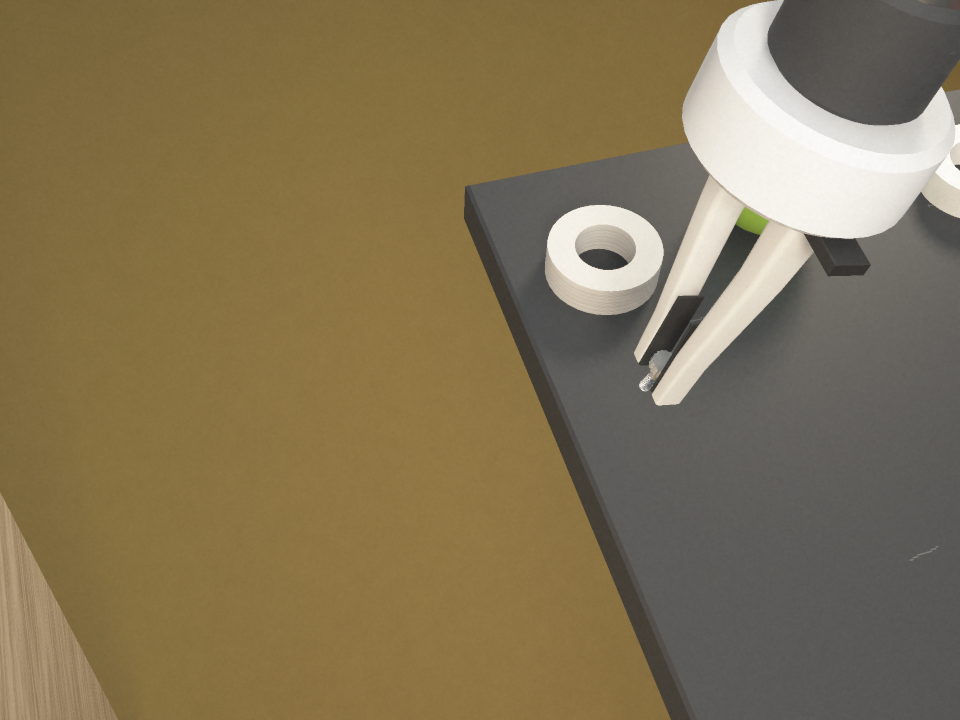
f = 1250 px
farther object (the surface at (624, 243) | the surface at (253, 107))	surface at (253, 107)
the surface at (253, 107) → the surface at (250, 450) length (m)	0.64
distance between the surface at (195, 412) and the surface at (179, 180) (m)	0.42
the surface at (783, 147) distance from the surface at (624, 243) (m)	0.28
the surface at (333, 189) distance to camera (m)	1.85
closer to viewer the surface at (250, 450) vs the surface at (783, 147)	surface at (783, 147)
